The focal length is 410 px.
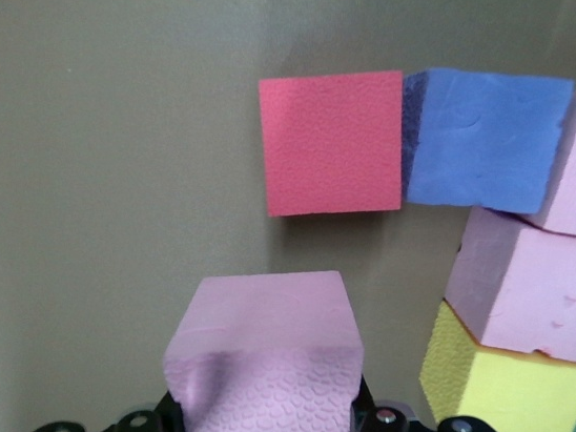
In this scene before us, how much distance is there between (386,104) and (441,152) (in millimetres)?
32

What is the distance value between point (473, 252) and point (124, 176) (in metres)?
0.208

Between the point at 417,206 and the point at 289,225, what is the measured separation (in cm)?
7.8

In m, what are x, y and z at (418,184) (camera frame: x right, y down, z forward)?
(0.058, -0.014, 0.178)

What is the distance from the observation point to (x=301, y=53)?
223 mm

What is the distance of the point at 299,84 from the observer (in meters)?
0.170

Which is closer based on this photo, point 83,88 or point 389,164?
point 389,164

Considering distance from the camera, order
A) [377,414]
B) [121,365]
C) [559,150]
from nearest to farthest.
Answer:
[377,414] → [559,150] → [121,365]

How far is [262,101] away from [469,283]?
0.490 ft

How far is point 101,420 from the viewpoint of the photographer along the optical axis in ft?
0.959

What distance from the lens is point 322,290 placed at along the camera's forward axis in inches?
6.07

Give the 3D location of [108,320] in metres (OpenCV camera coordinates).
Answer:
(-0.119, 0.069, 0.271)

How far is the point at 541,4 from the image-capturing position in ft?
0.690

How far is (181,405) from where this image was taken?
4.80 inches

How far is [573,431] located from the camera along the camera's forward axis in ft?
0.682

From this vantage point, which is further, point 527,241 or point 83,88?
point 83,88

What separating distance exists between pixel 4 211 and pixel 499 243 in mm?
287

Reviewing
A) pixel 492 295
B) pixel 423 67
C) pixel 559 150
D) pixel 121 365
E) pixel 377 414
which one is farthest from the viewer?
pixel 121 365

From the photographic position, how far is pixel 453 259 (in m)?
0.248

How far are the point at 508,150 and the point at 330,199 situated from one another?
0.259 ft

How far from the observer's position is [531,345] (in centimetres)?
19.4

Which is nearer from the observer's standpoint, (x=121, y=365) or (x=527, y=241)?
(x=527, y=241)

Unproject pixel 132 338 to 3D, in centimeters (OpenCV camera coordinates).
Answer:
(-10.4, 8.3, 27.3)
